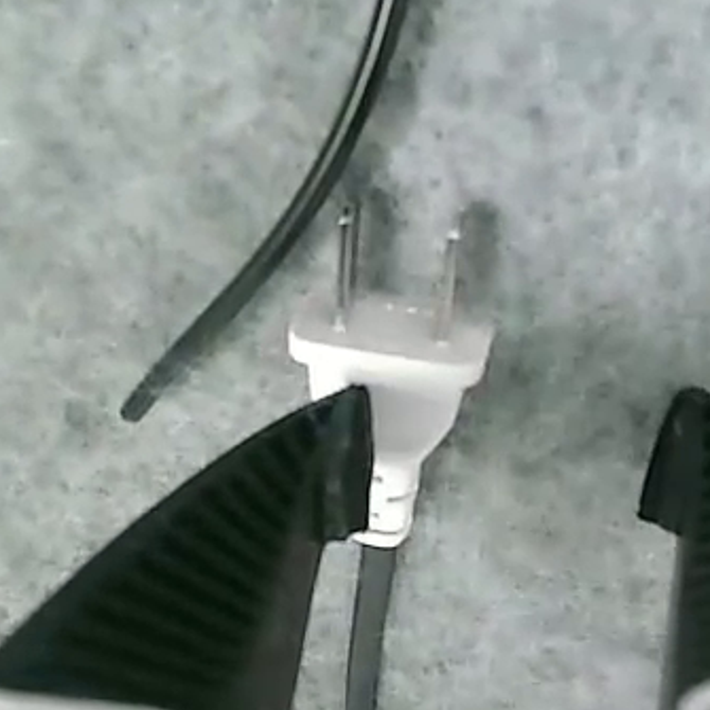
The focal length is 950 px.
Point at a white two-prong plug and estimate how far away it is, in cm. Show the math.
Position in the image: (414, 352)
Edges: (290, 332), (458, 408)
Apparent span = sqrt((458 - 290)^2 + (408 - 332)^2) = 184 px
Physical span ≈ 2.3 cm
Distance = focal length * physical span / apparent span = 950 * 2.3 / 184 = 11.9 cm
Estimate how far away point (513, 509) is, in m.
0.137
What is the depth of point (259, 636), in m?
0.088
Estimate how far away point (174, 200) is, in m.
0.118
